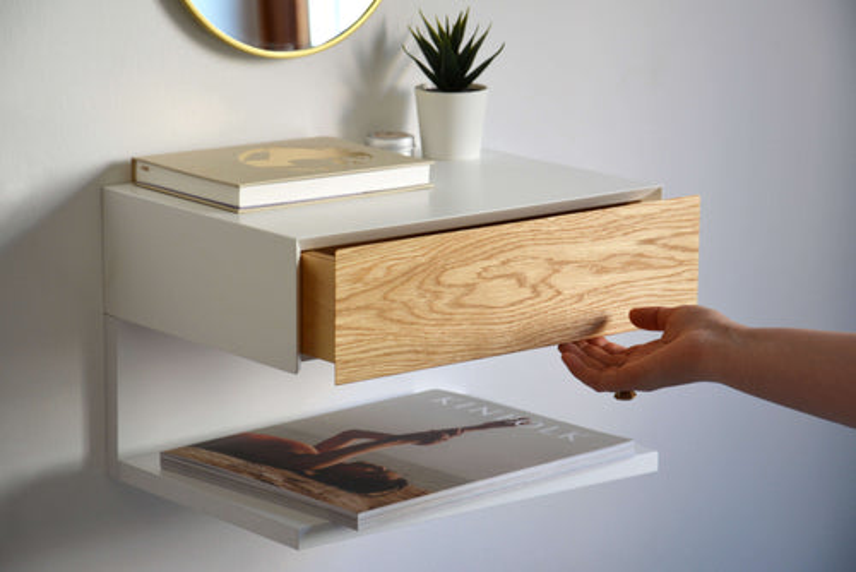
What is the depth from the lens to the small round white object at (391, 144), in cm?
223.0
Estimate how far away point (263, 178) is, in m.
2.037
